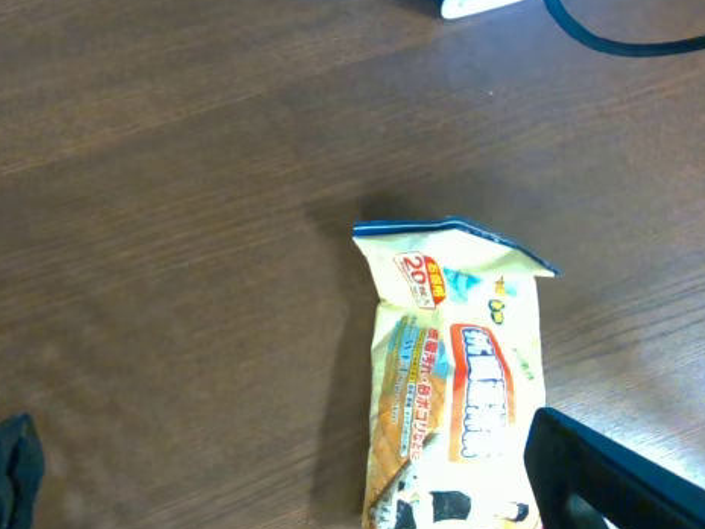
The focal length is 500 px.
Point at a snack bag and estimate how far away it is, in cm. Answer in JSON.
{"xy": [459, 392], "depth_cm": 29.3}
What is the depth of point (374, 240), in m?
0.328
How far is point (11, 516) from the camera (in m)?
0.087
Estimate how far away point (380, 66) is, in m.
0.371
